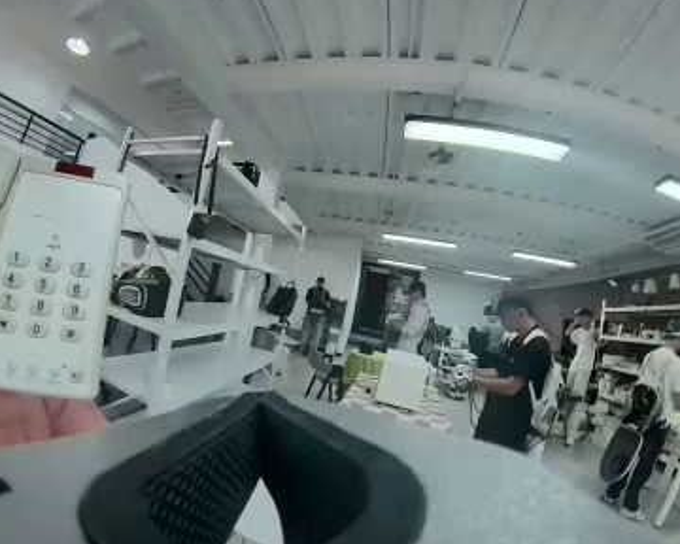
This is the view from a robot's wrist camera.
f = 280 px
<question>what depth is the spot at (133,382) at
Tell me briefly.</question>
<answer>It's roughly 3.7 ft from the lens.</answer>
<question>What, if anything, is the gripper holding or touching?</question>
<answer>Nothing that I can see.</answer>
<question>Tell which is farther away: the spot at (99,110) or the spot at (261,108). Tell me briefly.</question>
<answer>The spot at (99,110), I'd say.</answer>
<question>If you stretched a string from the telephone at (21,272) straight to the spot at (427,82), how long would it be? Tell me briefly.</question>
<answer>Best guess: 6.9 ft.</answer>
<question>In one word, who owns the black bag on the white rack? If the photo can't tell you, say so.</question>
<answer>Unknown</answer>
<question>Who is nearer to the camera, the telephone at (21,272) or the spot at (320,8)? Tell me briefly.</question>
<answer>The telephone at (21,272) is closest.</answer>
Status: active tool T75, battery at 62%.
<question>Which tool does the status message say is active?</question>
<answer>Tool T75</answer>
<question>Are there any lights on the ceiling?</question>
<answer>Yes, several are visible.</answer>
